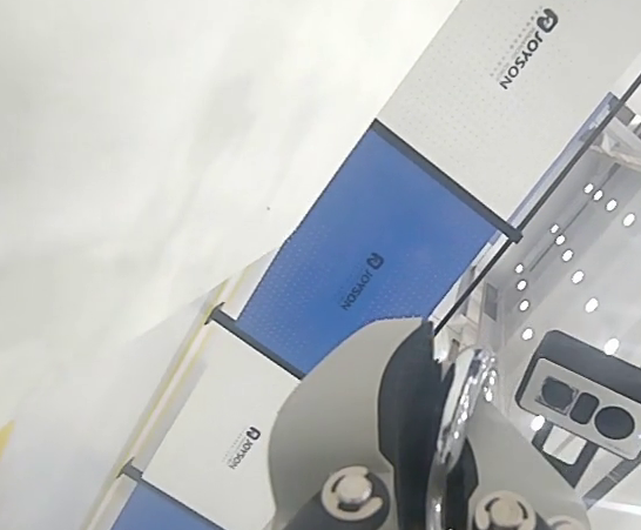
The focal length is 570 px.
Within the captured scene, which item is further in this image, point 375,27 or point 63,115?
point 375,27

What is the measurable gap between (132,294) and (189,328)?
3.337 metres

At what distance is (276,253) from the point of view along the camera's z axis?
3.561 metres

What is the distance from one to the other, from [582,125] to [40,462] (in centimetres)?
299.5

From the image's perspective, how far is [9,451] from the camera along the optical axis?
2.248 m

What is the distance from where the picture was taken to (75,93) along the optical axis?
0.583 ft

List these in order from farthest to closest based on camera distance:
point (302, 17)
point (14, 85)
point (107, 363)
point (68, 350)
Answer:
point (107, 363)
point (68, 350)
point (302, 17)
point (14, 85)

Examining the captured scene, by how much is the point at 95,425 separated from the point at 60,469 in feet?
0.869

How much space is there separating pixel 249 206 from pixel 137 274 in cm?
12.7

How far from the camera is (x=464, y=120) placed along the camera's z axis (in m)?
2.989

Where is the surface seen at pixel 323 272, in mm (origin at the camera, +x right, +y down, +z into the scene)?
(20, 42, 3481)

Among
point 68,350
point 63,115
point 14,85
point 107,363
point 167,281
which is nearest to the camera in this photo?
point 14,85

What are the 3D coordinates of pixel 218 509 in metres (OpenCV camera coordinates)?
(-0.789, 1.819, 4.204)

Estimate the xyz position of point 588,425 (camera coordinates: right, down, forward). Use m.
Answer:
(0.122, 0.071, 0.234)

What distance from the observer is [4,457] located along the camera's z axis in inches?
87.33

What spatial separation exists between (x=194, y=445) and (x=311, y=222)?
1.892 meters

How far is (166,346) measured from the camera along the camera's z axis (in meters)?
3.344

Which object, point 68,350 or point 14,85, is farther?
point 68,350

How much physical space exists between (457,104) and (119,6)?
3012 mm

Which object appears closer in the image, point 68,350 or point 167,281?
point 68,350

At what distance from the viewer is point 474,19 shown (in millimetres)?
2876

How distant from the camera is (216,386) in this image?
12.906 feet

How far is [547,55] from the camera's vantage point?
277.3 cm
